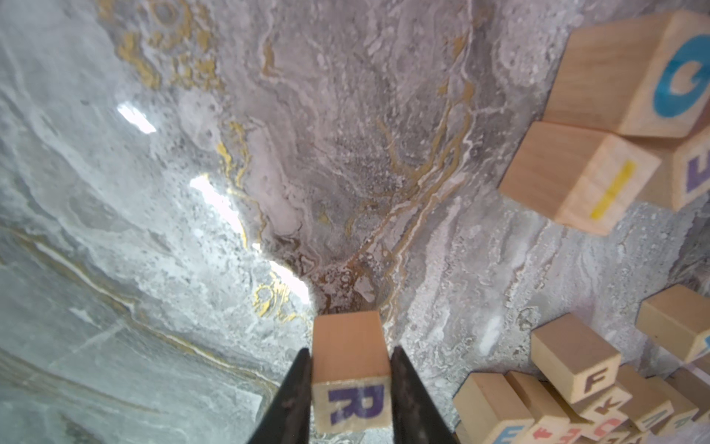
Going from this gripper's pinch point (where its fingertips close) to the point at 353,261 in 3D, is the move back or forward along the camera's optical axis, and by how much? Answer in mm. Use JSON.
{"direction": "forward", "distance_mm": 18}

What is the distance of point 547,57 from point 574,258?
0.356 feet

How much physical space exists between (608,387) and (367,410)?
0.578 ft

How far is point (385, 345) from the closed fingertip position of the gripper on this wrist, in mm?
14

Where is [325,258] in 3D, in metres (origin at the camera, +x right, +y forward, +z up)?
(-0.011, 0.109, -0.016)

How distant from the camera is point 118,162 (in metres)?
0.079

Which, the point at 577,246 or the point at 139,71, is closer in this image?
the point at 139,71

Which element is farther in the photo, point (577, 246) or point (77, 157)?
point (577, 246)

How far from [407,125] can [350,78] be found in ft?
0.086

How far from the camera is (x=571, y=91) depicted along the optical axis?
0.090 metres

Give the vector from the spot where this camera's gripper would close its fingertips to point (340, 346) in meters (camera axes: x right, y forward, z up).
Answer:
(-0.005, 0.002, 0.004)

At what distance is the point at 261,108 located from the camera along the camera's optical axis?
3.18 inches

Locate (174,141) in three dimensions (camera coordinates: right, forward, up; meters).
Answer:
(-0.057, 0.080, 0.023)

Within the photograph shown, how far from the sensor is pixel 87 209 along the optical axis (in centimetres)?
8.3

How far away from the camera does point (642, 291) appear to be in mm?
172

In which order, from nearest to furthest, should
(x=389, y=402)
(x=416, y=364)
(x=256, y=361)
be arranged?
1. (x=389, y=402)
2. (x=256, y=361)
3. (x=416, y=364)

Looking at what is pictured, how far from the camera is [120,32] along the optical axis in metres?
0.067

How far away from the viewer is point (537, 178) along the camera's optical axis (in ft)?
0.310

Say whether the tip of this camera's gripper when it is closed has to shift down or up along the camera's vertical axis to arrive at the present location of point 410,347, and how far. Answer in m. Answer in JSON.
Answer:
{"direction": "down", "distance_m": 0.020}

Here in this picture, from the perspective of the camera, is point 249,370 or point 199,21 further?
point 249,370

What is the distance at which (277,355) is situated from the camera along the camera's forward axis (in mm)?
127

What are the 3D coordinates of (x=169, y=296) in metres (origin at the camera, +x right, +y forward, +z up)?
(-0.074, 0.101, -0.030)

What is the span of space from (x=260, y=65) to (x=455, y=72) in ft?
0.217

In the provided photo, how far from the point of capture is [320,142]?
0.291 ft

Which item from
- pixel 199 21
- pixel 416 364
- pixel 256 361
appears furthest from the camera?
pixel 416 364

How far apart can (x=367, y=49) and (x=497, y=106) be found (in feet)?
0.181

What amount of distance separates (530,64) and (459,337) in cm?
13.6
